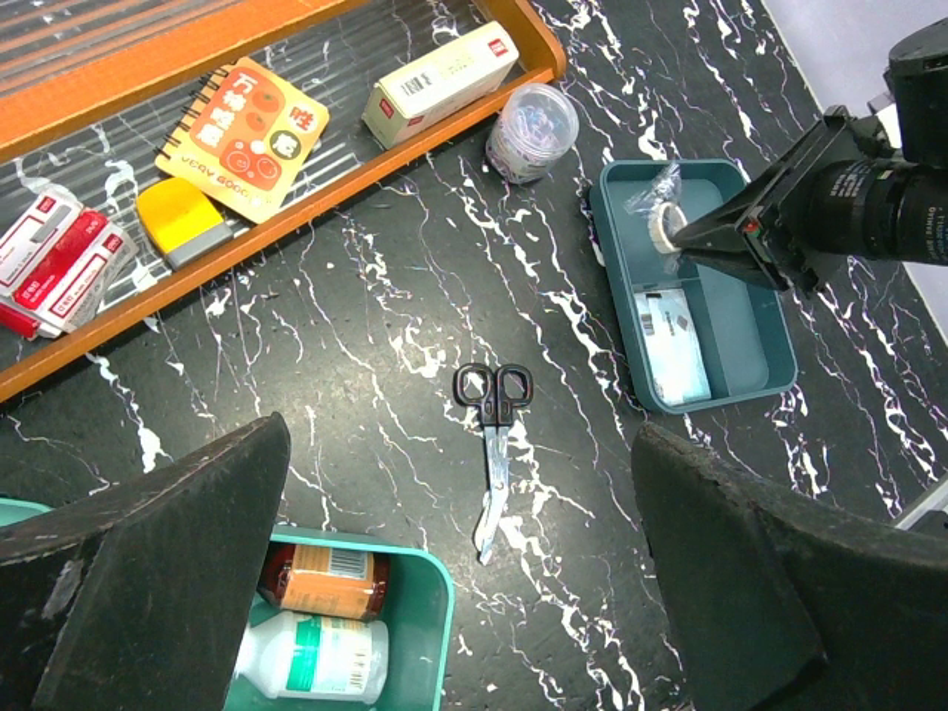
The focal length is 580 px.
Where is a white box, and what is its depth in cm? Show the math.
Pixel: (442, 83)
Opposite edges: (366, 124), (513, 43)
Span in pixels = sqrt((513 - 366)**2 + (124 - 43)**2) = 168 px
Real span ~ 12.5 cm
Distance from the camera = focal length * real span / span in pixels = 580 * 12.5 / 168 = 43.2 cm
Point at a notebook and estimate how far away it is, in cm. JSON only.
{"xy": [243, 120], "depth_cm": 39.9}
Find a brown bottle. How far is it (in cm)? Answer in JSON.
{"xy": [322, 581], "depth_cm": 33.2}
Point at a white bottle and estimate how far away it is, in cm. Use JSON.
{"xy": [308, 656], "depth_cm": 32.2}
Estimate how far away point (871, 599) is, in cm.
6.0
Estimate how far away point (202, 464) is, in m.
0.107
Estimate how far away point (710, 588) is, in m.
0.100
